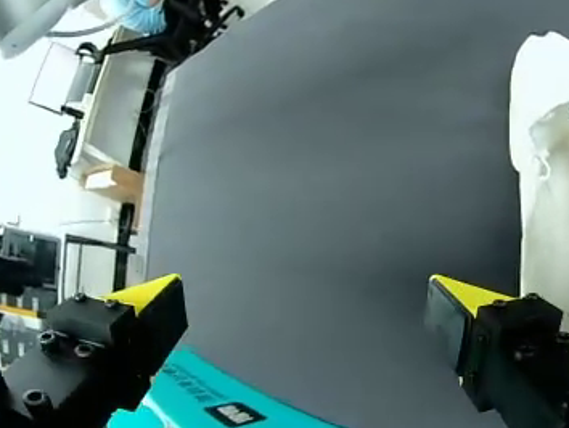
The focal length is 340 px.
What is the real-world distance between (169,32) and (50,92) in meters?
1.260

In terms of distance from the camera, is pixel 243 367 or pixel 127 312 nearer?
pixel 127 312

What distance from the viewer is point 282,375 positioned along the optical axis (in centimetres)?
41.9

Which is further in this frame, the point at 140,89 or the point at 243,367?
the point at 140,89

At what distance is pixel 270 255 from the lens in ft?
1.523

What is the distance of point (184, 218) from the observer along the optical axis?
2.165 ft

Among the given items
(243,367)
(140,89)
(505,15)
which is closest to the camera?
(505,15)

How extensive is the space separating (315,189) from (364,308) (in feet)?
0.519

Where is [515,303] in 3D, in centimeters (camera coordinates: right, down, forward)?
(5.9, 2.6, 7.2)

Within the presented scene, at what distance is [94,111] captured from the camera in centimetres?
214.0

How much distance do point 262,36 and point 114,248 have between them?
104.23 inches

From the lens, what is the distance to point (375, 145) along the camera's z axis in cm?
36.7

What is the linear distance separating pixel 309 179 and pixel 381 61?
17.5cm

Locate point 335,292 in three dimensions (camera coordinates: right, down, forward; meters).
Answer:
(0.056, 0.091, 0.381)

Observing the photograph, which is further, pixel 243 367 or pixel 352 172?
pixel 243 367

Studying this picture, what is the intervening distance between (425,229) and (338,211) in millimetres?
111

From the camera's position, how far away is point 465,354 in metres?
0.077

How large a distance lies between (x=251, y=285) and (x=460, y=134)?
0.340 metres

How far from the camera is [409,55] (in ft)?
1.126

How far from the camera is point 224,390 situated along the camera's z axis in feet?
1.412

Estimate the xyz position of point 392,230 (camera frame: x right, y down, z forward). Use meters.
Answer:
(0.111, 0.020, 0.339)

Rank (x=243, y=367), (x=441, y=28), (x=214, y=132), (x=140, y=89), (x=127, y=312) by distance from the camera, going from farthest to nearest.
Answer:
(x=140, y=89), (x=214, y=132), (x=243, y=367), (x=441, y=28), (x=127, y=312)

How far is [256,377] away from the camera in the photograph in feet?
1.481
